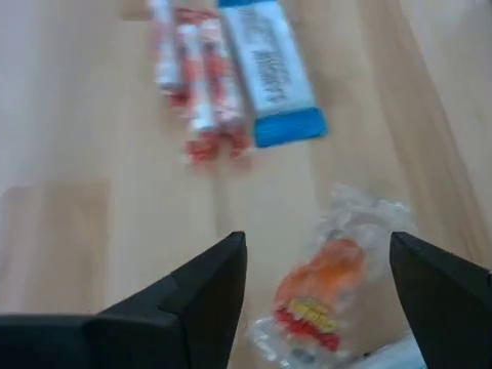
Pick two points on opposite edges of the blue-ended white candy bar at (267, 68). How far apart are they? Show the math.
Real span ~ 3.1 cm
Edge pixels: (243, 75), (302, 60)
Apparent span = sqrt((302 - 243)**2 + (75 - 60)**2) = 61 px
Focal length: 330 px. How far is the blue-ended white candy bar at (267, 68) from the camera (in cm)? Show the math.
Distance from the camera = focal length * real span / apparent span = 330 * 3.1 / 61 = 16.8 cm
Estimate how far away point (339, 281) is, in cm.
13.9
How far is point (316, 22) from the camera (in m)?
0.190
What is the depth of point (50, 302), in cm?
12.5
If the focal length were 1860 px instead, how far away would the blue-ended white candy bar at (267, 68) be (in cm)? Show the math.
Distance from the camera = focal length * real span / apparent span = 1860 * 3.1 / 61 = 94.5 cm
